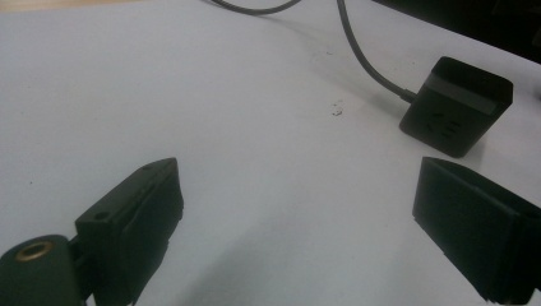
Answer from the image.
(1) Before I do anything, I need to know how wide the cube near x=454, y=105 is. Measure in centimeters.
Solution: 6 cm.
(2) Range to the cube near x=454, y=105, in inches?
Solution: 8 in.
